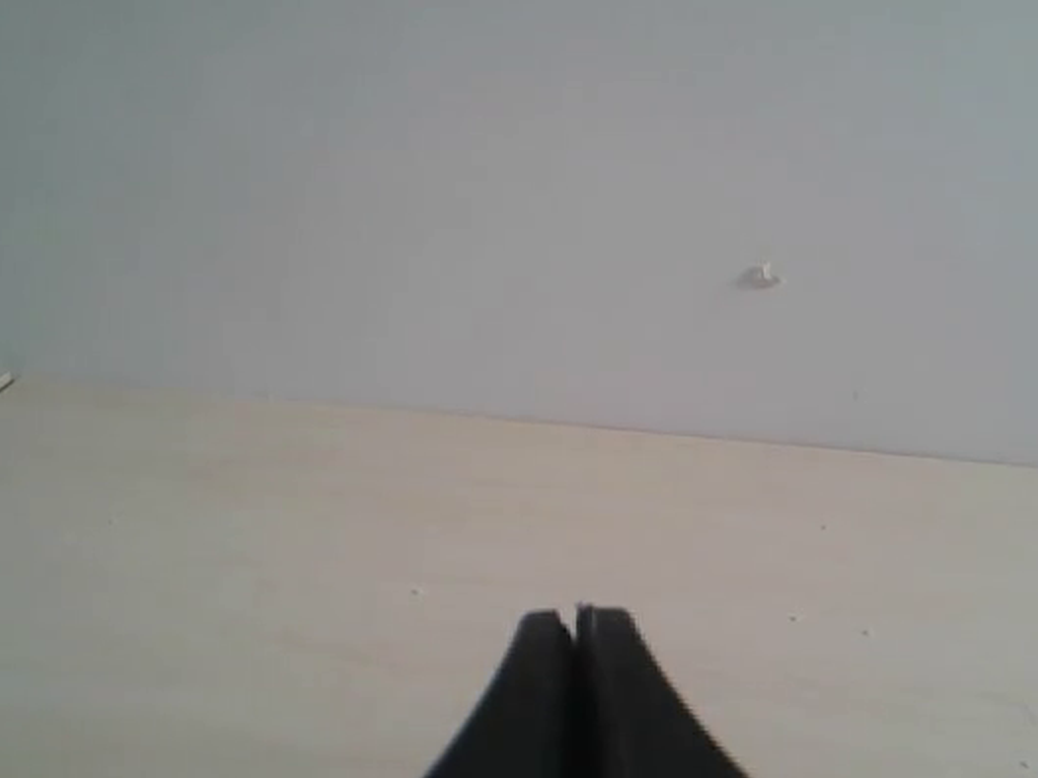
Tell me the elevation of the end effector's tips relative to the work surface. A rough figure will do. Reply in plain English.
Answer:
The tool tip's height over the work surface is 224mm.
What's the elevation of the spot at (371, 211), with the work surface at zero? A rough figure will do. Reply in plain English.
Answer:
Relative to the work surface, the height of the spot at (371, 211) is 151mm.
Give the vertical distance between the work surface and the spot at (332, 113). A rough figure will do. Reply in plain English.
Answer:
Measured up from the work surface, the spot at (332, 113) is at 214mm.
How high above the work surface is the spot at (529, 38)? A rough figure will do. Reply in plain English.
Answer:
Measured up from the work surface, the spot at (529, 38) is at 270mm.
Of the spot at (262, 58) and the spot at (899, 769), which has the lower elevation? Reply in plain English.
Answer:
The one that's lower is the spot at (899, 769).
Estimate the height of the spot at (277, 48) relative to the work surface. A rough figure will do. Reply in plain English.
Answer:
Measured up from the work surface, the spot at (277, 48) is at 250mm.
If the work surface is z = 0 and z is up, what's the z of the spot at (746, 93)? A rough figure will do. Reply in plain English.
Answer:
The spot at (746, 93) is 250mm above the work surface.
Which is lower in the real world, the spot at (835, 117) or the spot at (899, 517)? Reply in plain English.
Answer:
Of the spot at (835, 117) and the spot at (899, 517), the spot at (899, 517) is lower.
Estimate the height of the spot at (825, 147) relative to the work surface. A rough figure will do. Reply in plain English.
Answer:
The spot at (825, 147) is 221mm above the work surface.
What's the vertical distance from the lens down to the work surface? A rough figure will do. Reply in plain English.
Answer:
The camera is 301mm above the work surface.
